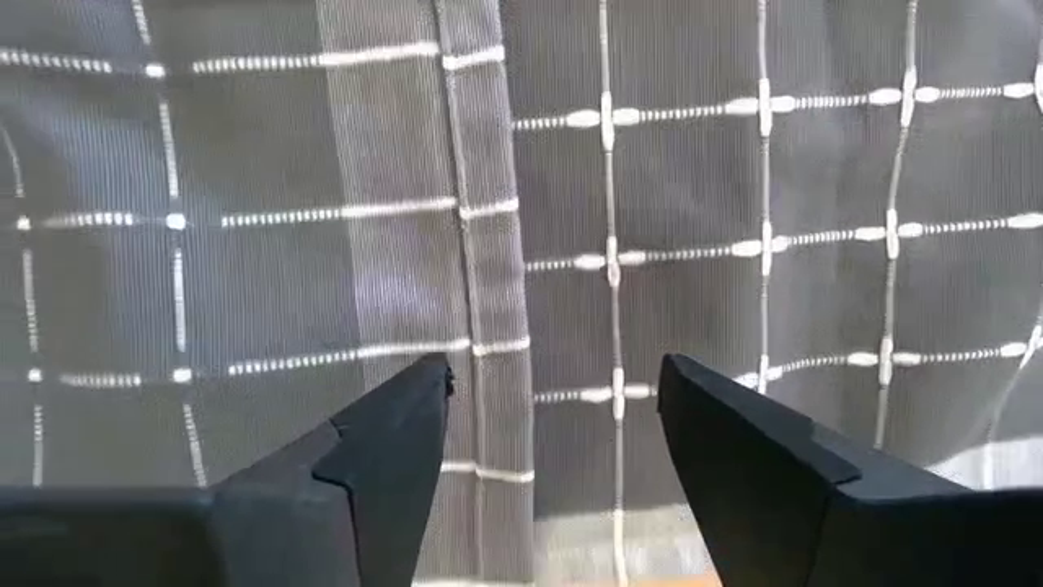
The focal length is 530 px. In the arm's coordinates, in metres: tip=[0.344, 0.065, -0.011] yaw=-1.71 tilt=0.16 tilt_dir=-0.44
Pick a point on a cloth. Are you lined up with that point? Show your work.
Cloth: pixel (551, 188)
Spot straight below the gripper: (555, 339)
Offset right in the image ~ -0.001 m
Offset up in the image ~ 0.039 m
Image right, in the arm's axes = (cos(yaw), sin(yaw)) = (cos(-1.71), sin(-1.71)) = (-0.139, -0.990)
Image up, in the arm's axes = (-sin(yaw), cos(yaw)) = (0.990, -0.139)
Move = offset right * image right + offset up * image up = -0.001 * (-0.139, -0.990) + 0.039 * (0.990, -0.139) = (0.039, -0.004) m
Goal = tip + move = (0.344, 0.065) + (0.039, -0.004) = (0.383, 0.061) m
Length of the move = sqrt(0.039**2 + (-0.004)**2) = 0.039 m
Lined up (within 0.02 m)? 0.039 >= 0.02, so no
